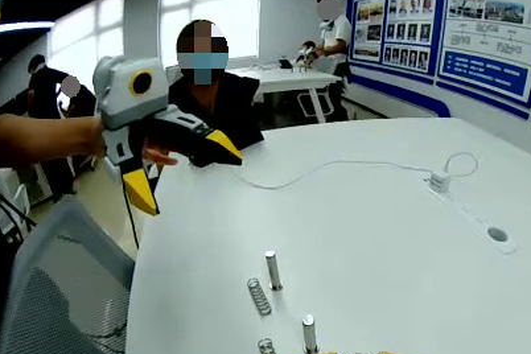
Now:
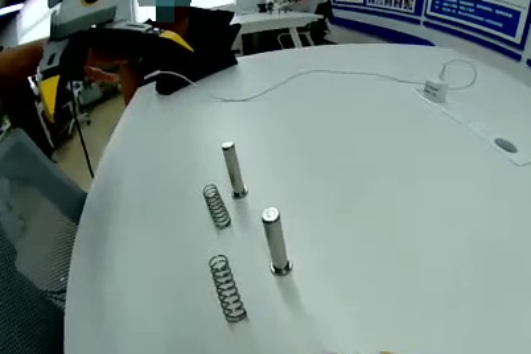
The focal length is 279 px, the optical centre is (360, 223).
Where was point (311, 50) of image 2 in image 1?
[331, 130]
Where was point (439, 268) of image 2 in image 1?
[425, 351]
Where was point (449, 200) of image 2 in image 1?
[440, 294]
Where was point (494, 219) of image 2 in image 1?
[475, 309]
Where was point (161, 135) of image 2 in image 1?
[201, 215]
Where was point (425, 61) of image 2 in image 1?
[435, 140]
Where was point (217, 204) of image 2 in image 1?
[260, 295]
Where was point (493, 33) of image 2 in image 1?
[502, 93]
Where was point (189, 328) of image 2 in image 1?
out of view
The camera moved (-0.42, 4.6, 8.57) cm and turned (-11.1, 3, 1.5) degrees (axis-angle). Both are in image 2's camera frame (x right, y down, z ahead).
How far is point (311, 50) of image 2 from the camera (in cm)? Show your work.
In image 1: (331, 130)
Lens distortion: too large to triangulate
Depth ≈ 69.9 cm
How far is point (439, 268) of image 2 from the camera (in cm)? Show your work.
In image 1: (425, 351)
Lens distortion: too large to triangulate
Depth ≈ 21.6 cm
